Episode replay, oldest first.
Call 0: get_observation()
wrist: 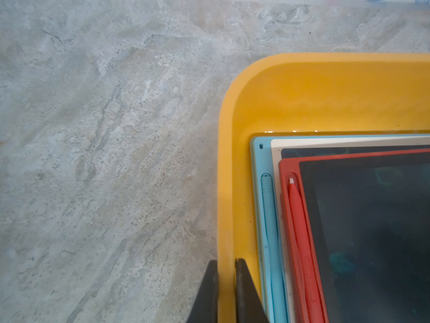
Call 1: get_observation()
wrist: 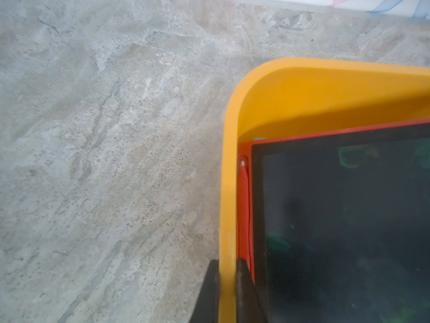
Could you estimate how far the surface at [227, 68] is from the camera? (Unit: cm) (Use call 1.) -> 20.3 cm
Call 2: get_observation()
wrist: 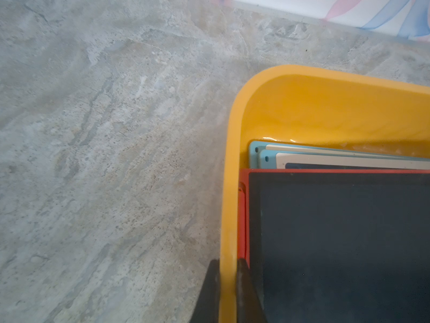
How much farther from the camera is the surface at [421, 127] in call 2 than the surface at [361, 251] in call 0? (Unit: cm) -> 2.8 cm
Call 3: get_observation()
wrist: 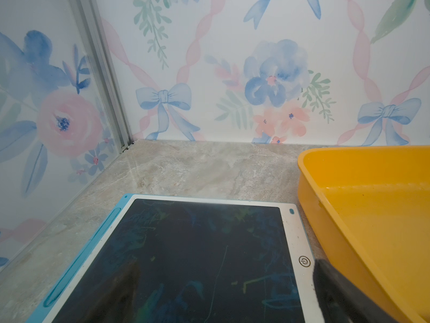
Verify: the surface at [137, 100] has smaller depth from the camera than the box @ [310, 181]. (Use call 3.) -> nope
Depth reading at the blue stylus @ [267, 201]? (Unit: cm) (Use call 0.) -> 14.8 cm
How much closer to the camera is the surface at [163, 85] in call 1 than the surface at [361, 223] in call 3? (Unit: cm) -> 4.4 cm
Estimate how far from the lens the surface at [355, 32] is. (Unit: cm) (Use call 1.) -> 23.0 cm
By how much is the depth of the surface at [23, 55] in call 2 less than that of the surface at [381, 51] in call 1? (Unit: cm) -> 3.9 cm
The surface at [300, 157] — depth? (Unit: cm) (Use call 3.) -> 26.2 cm
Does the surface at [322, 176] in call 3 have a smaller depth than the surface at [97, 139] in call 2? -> nope
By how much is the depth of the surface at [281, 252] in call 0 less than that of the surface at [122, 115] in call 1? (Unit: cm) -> 4.6 cm
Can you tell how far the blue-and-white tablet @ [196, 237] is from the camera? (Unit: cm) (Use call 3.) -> 23.6 cm
